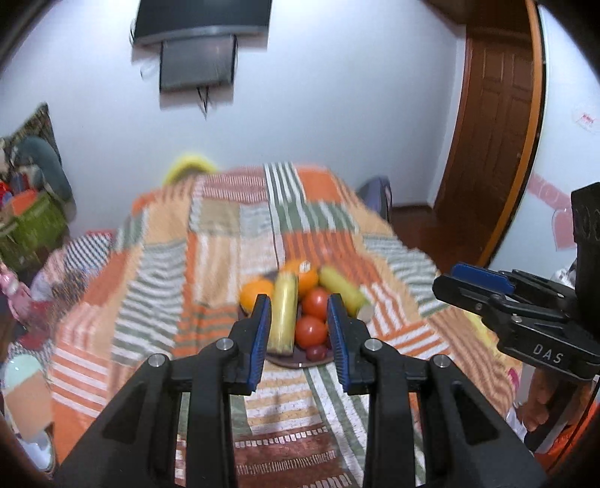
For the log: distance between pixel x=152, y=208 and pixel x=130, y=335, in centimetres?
33.3 cm
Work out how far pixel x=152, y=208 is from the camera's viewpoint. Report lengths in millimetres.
479 mm
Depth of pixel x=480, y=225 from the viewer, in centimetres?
152.3 cm
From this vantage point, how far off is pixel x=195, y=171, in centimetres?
116.0 cm
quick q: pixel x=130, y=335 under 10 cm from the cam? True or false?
false
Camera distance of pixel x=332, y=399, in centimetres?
22.9 cm
